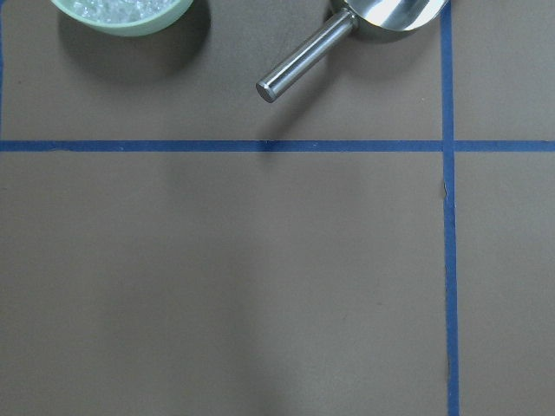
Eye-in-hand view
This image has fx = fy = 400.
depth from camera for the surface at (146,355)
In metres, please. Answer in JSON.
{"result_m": 0.343}
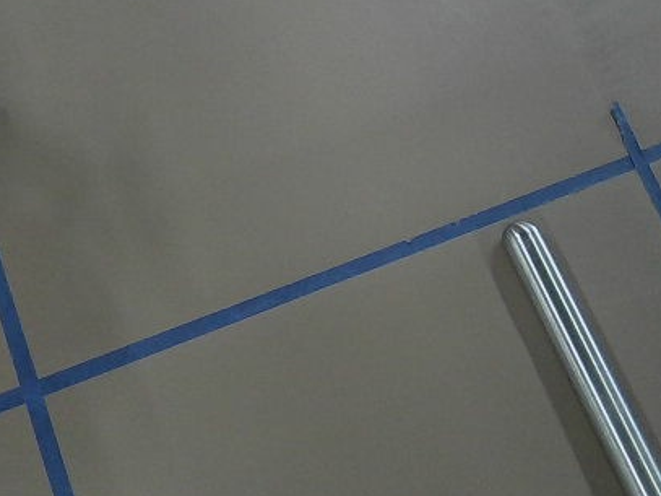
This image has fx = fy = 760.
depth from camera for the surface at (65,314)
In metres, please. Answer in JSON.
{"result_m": 0.431}
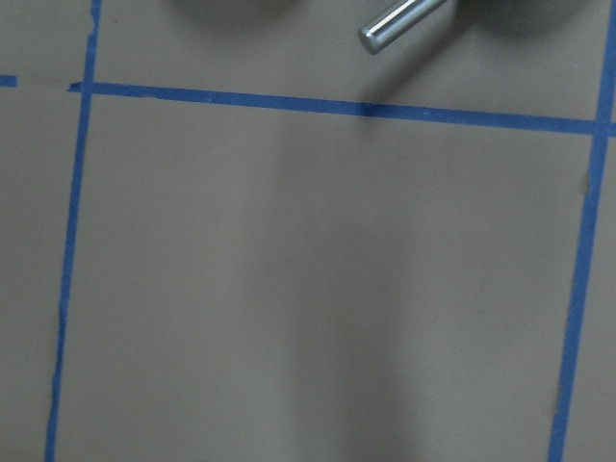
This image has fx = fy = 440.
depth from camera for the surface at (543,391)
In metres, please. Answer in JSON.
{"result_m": 0.315}
